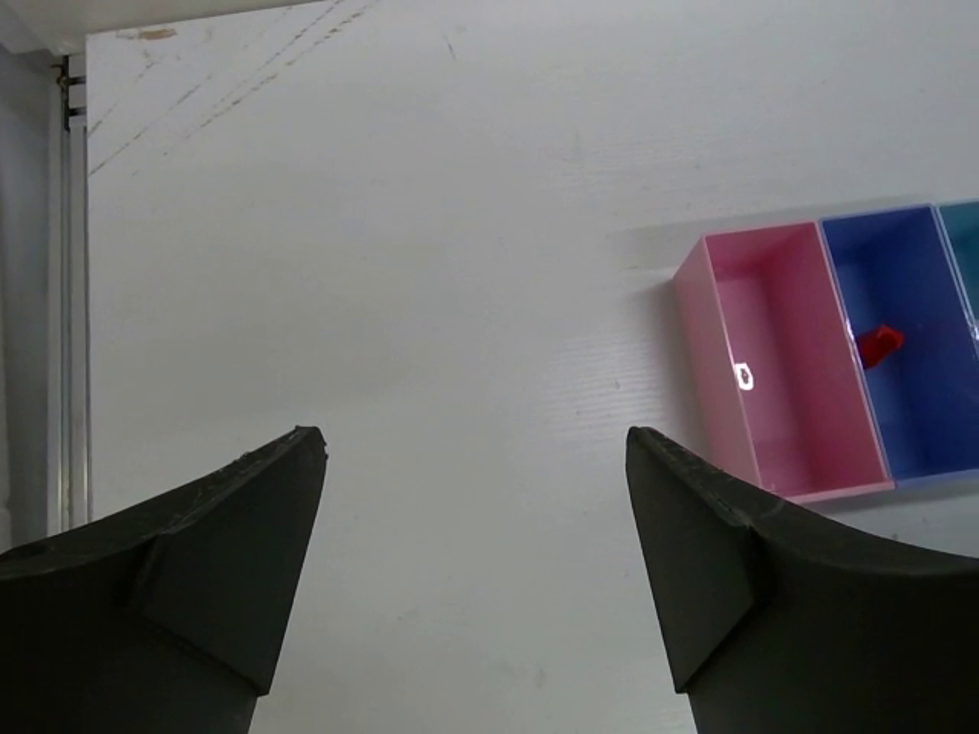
(1) The blue bin located at (892, 256), left of the hand or right of it?
Solution: Pretty sure it's right.
(2) left or right of the gripper, the pink bin located at (776, 366)?
Solution: From what I can see, right.
(3) I need the approach-axis distance from the fingertips to the blue bin located at (892, 256).
Solution: Around 23 cm to go.
(4) Along the gripper's pointing direction, how far is the fingertip plane from the pink bin located at (776, 366)?
Solution: 18 cm or so.
